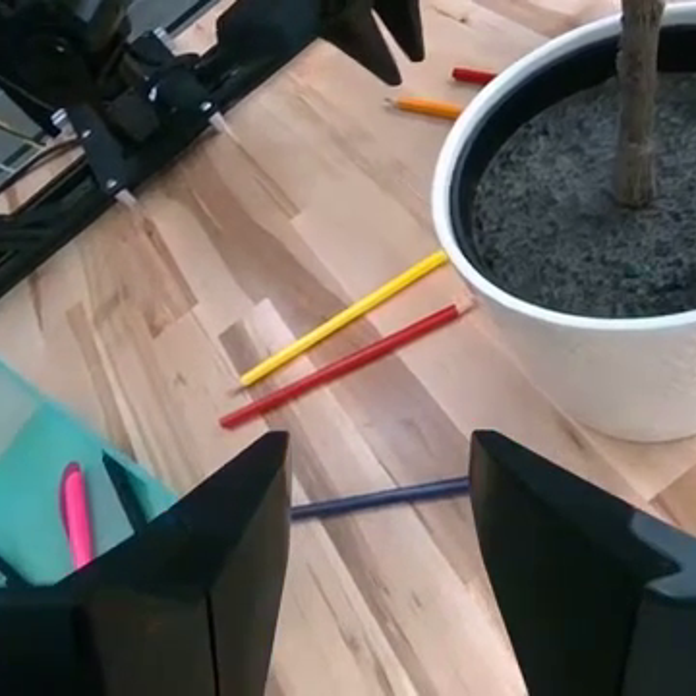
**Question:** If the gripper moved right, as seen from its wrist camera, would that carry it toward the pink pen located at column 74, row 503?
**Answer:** no

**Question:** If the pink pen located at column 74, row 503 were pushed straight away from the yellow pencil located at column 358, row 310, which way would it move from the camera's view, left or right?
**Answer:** left

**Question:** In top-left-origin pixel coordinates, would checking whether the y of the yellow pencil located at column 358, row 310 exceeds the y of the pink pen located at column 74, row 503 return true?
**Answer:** no

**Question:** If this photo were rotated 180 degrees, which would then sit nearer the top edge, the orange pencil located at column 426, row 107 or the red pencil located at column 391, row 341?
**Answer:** the red pencil

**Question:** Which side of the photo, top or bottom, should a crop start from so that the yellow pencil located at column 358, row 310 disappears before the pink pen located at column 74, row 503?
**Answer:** top

